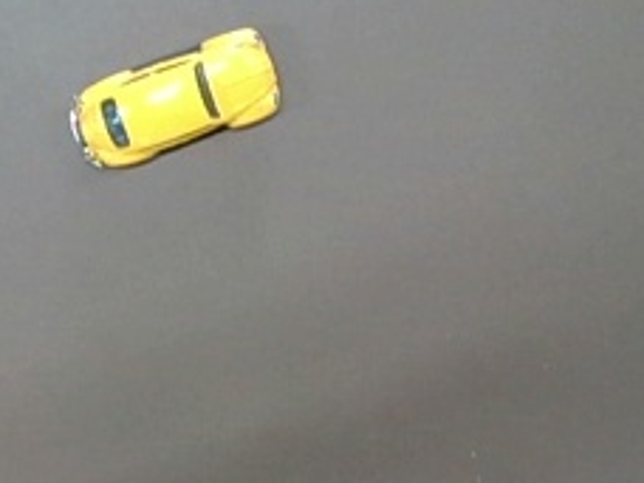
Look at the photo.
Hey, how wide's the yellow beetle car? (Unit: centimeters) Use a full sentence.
Width-wise, the yellow beetle car comes in at 4.6 cm.
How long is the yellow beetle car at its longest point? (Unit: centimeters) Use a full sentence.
The longest measurement of the yellow beetle car is around 11.0 cm.
